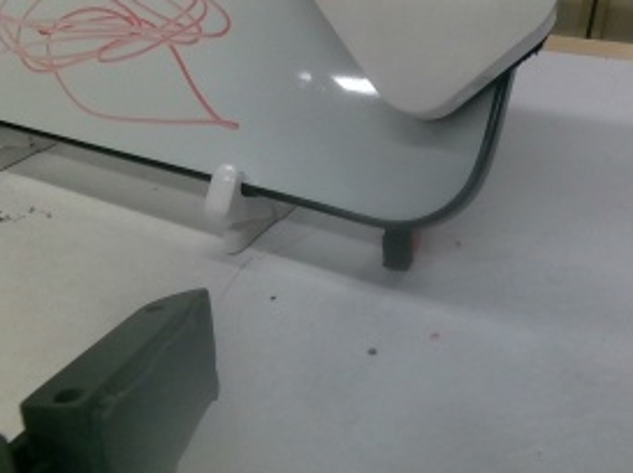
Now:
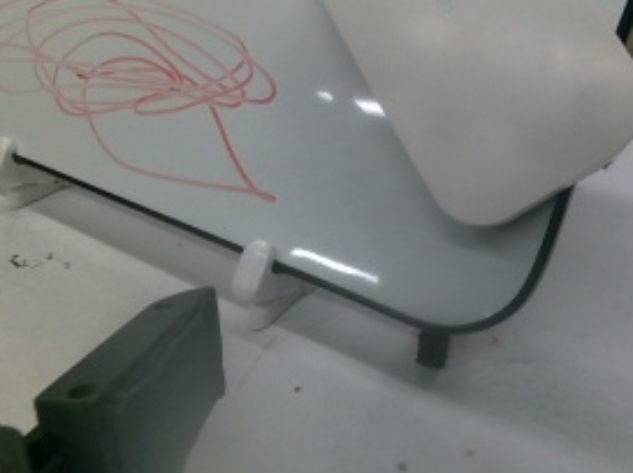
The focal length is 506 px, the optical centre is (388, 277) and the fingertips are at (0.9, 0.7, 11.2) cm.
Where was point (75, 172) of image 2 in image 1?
[47, 127]
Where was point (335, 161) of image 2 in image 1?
[290, 82]
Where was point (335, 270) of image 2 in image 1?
[300, 186]
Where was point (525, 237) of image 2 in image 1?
[469, 130]
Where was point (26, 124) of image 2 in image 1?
out of view
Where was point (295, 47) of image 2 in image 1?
out of view
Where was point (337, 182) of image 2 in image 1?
[294, 101]
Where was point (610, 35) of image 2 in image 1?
out of view
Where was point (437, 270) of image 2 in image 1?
[392, 170]
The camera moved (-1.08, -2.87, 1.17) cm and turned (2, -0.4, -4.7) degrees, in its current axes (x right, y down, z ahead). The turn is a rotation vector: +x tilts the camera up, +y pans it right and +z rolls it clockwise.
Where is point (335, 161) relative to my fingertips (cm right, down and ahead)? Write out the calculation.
In image 1: (290, 82)
Lens distortion: small
With the camera's turn undone = (290, 82) rotated by (-2, 0.4, 4.7) degrees = (310, 95)
Parallax in y = 95 − 161 = -66 px
Pixels from centre = 95 − 277 = -182 px
Depth = (focal length × move down − pixels from centre × move ahead) ÷ parallax = (506 × (-2.87) − (-182) × 1.17) ÷ (-66) = (-1452.22 − (-212.94)) ÷ (-66) = -1239.28 ÷ (-66) = 18.8 cm
Right of the camera = (x − centre x) × depth ÷ focal length = (335 − 388) × 18.8 ÷ 506 = -2.0 cm
Down from the camera = (y − centre y) × depth ÷ focal length = (161 − 277) × 18.8 ÷ 506 = -4.3 cm
From the fingertips = (right, down, depth) − fingertips = (-2.0, -4.3, 18.8) − (0.9, 0.7, 11.2) = (-2.9, -5.0, 7.6) cm
Between the fingers? no
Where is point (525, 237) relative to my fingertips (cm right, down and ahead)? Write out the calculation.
In image 1: (469, 130)
Lens distortion: small
With the camera's turn undone = (469, 130) rotated by (-2, 0.4, 4.7) degrees = (483, 156)
Parallax in y = 156 − 237 = -81 px
Pixels from centre = 156 − 277 = -121 px
Depth = (focal length × move down − pixels from centre × move ahead) ÷ parallax = (506 × (-2.87) − (-121) × 1.17) ÷ (-81) = (-1452.22 − (-141.57)) ÷ (-81) = -1310.65 ÷ (-81) = 16.2 cm
Right of the camera = (x − centre x) × depth ÷ focal length = (525 − 388) × 16.2 ÷ 506 = 4.4 cm
Down from the camera = (y − centre y) × depth ÷ focal length = (237 − 277) × 16.2 ÷ 506 = -1.3 cm
From the fingertips = (right, down, depth) − fingertips = (4.4, -1.3, 16.2) − (0.9, 0.7, 11.2) = (3.5, -2.0, 5.0) cm
Between the fingers? no
